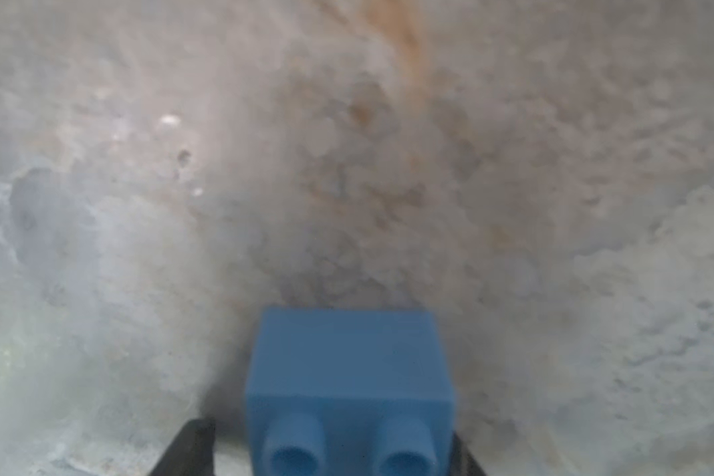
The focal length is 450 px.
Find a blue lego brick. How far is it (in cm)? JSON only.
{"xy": [349, 389], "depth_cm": 6.9}
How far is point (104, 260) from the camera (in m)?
0.083
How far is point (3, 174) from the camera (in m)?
0.077
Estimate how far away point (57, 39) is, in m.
0.067
